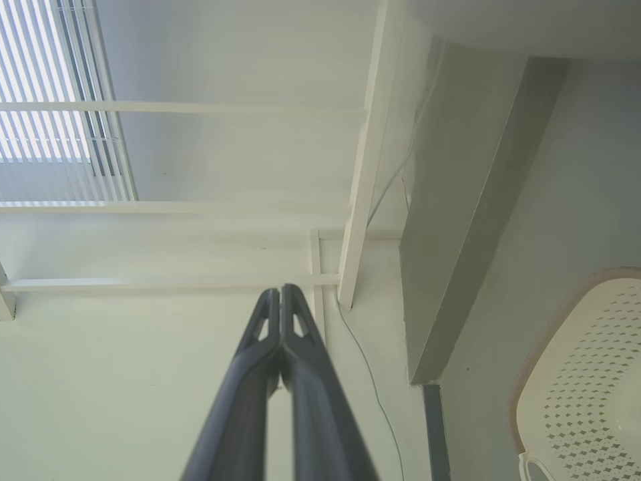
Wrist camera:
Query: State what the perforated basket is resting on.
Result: The grey floor
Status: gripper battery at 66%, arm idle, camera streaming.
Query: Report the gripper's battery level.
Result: 66%
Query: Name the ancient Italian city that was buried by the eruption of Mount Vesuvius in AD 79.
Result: Pompeii was buried by the eruption of Mount Vesuvius in AD 79.
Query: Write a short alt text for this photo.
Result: A sideways view past dark gripper fingers shows a pale room with a window with slatted blinds, white bars and a perforated basket.
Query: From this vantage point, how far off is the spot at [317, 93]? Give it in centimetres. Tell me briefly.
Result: In camera coordinates, the spot at [317, 93] has a depth of 94.3cm.
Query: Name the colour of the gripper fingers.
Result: The gripper fingers are dark grey.
